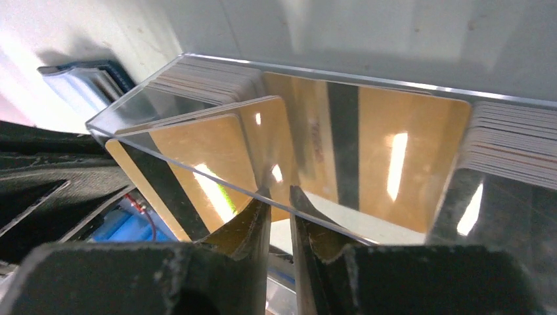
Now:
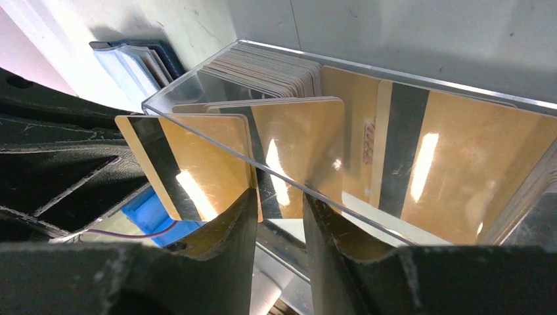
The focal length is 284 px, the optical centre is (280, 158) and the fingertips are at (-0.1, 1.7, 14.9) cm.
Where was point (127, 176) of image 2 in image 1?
[79, 200]
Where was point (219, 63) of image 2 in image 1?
[165, 78]
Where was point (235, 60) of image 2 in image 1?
[180, 73]
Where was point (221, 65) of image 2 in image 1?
[167, 80]
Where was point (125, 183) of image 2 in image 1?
[77, 207]
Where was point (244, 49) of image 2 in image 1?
[189, 62]
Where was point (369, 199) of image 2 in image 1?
[329, 196]
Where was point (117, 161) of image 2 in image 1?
[66, 185]
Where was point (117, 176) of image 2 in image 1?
[69, 201]
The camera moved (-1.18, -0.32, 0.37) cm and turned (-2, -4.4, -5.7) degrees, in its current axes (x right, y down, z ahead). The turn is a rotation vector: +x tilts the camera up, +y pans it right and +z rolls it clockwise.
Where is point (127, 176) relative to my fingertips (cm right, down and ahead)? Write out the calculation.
Match in image 1: (79, 200)
Lens distortion: small
Corrected for the turn = (79, 200) rotated by (2, 4.4, 5.7) degrees = (108, 170)
Parallax in x = 108 − 127 = -19 px
Pixels from centre = 108 − 280 = -172 px
Depth = (focal length × move right − pixels from centre × move ahead) ÷ parallax = (284 × (-1.18) − (-172) × 0.37) ÷ (-19) = (-335.12 − (-63.64)) ÷ (-19) = -271.48 ÷ (-19) = 14.3 cm
Right of the camera = (x − centre x) × depth ÷ focal length = (127 − 280) × 14.3 ÷ 284 = -7.7 cm
Down from the camera = (y − centre y) × depth ÷ focal length = (176 − 158) × 14.3 ÷ 284 = 0.9 cm
Offset = (right, down, depth) − fingertips = (-7.7, 0.9, 14.3) − (-0.1, 1.7, 14.9) = (-7.6, -0.8, -0.6) cm
Between the fingers? no
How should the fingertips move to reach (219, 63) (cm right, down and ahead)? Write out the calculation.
Match in image 1: (165, 78)
Lens distortion: small
Corrected for the turn = (165, 78) rotated by (2, 4.4, 5.7) degrees = (197, 60)
Parallax in x = 197 − 219 = -22 px
Pixels from centre = 197 − 280 = -83 px
Depth = (focal length × move right − pixels from centre × move ahead) ÷ parallax = (284 × (-1.18) − (-83) × 0.37) ÷ (-22) = (-335.12 − (-30.71)) ÷ (-22) = -304.41 ÷ (-22) = 13.8 cm
Right of the camera = (x − centre x) × depth ÷ focal length = (219 − 280) × 13.8 ÷ 284 = -3.0 cm
Down from the camera = (y − centre y) × depth ÷ focal length = (63 − 158) × 13.8 ÷ 284 = -4.6 cm
Offset = (right, down, depth) − fingertips = (-3.0, -4.6, 13.8) − (-0.1, 1.7, 14.9) = (-2.9, -6.3, -1.1) cm
Between the fingers? no
